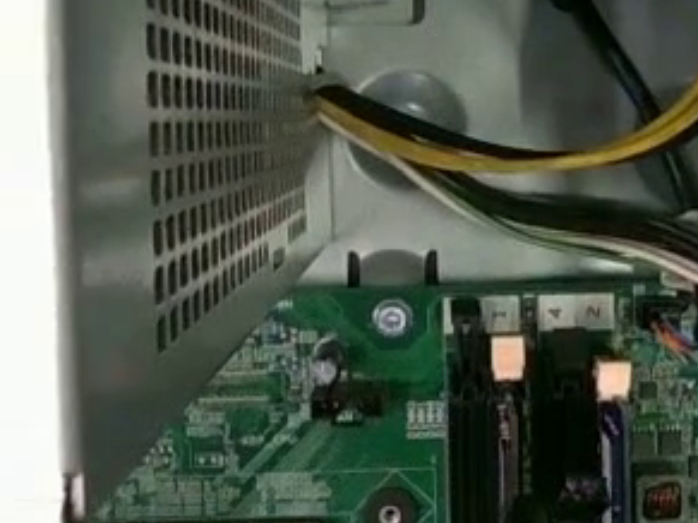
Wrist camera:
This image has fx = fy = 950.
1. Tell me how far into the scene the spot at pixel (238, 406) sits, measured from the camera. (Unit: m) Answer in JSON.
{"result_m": 0.214}
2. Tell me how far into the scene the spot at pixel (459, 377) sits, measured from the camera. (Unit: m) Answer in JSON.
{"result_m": 0.205}
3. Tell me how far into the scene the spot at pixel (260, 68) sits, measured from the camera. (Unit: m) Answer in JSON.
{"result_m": 0.135}
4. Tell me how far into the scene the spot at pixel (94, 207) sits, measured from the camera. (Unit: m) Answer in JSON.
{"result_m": 0.070}
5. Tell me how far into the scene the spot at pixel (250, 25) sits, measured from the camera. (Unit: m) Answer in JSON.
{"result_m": 0.127}
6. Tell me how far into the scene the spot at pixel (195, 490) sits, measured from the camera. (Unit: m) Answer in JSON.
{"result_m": 0.218}
